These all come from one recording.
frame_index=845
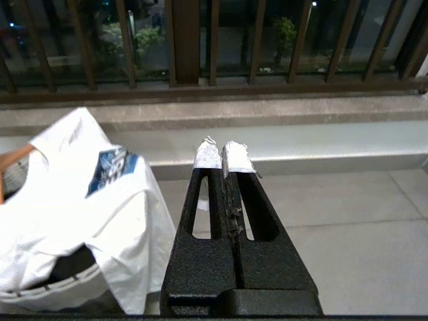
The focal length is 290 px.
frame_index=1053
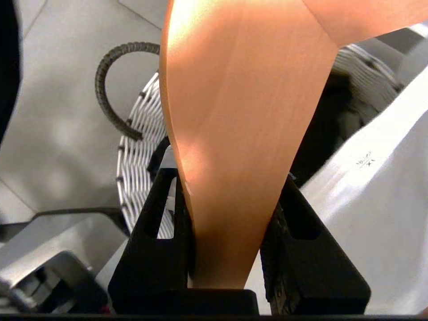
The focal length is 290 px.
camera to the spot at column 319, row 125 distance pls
37.9 centimeters
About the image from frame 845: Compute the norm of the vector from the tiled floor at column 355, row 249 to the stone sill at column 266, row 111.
48.5 centimeters
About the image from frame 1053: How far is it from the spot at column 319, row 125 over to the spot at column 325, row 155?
4.0 centimeters
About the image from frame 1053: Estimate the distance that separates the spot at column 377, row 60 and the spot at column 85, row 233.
47.3 centimeters
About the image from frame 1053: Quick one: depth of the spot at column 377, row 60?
31.8 centimeters
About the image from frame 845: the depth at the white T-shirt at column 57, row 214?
52.3 centimeters
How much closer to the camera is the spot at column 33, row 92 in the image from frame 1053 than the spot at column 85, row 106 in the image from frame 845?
12.8 centimeters
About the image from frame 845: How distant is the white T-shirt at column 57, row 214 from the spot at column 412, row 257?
93.9 centimeters
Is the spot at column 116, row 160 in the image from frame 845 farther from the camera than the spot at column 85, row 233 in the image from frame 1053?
yes
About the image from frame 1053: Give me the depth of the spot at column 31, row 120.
76.9 centimeters
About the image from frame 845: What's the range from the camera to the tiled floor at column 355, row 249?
86.0 centimeters
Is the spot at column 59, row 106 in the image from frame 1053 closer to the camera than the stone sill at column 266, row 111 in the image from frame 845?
yes
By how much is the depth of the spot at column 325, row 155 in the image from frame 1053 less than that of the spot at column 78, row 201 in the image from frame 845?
15.8 centimeters
